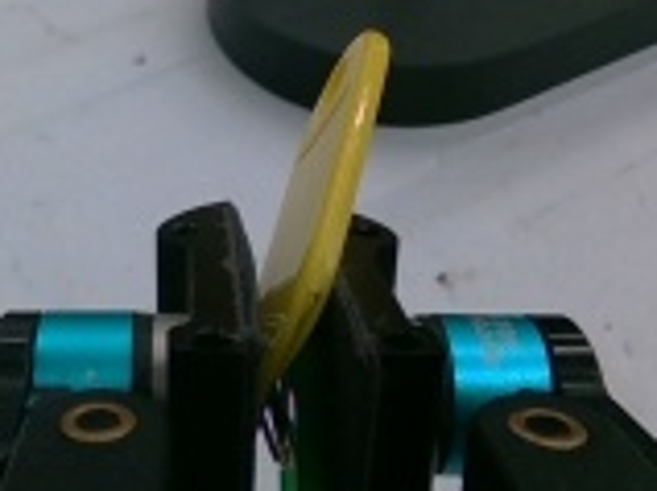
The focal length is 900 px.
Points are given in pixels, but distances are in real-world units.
**Let me check the distance from pixel (609, 39) to pixel (564, 385).**
31.9 centimetres

**pixel (609, 39) further than 20 centimetres from cam
Yes or no?**
yes

**farther from camera: pixel (121, 282) or pixel (427, 68)?**
pixel (427, 68)

**Check: pixel (601, 125) nearer than 30 centimetres to camera? Yes or no?**
no

**How far back from the lens is pixel (349, 427)?**
8.7 centimetres

**From where this photo was taken, how far away is pixel (245, 212)?**
31.3 centimetres

